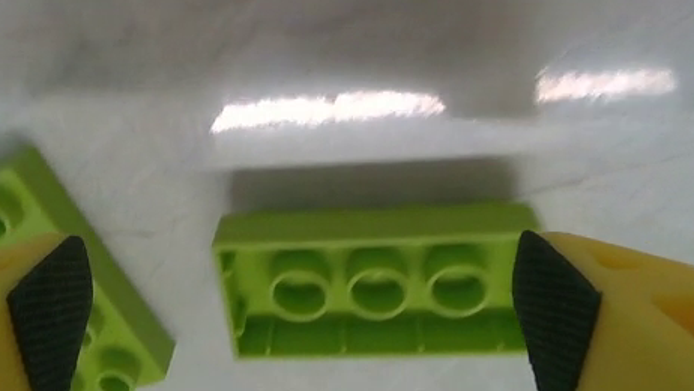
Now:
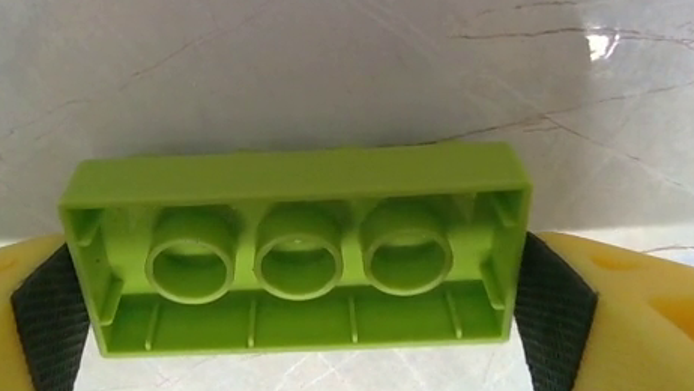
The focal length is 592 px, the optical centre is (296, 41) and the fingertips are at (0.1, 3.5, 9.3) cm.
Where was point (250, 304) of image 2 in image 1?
[342, 323]
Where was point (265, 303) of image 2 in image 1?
[354, 322]
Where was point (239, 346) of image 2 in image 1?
[335, 353]
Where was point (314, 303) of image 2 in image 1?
[390, 322]
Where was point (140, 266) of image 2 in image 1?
[263, 292]
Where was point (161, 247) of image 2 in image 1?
[278, 278]
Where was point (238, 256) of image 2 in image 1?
[333, 286]
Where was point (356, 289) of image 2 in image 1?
[422, 312]
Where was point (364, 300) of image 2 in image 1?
[429, 320]
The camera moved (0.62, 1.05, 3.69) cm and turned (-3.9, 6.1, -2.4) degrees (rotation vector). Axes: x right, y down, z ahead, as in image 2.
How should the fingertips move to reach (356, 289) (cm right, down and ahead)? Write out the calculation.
In image 1: (422, 312)
Lens distortion: too large to triangulate
Depth by eye ≈ 9.4 cm
Right of the camera = (x - centre x) · depth / focal length = (356 - 296) · 9.4 / 592 = 1.0 cm
Down from the camera = (y - centre y) · depth / focal length = (289 - 41) · 9.4 / 592 = 3.9 cm
From the fingertips = (right, down, depth) - fingertips = (1.0, 3.9, 9.4) - (0.1, 3.5, 9.3) = (0.9, 0.4, 0.1) cm
Between the fingers? yes
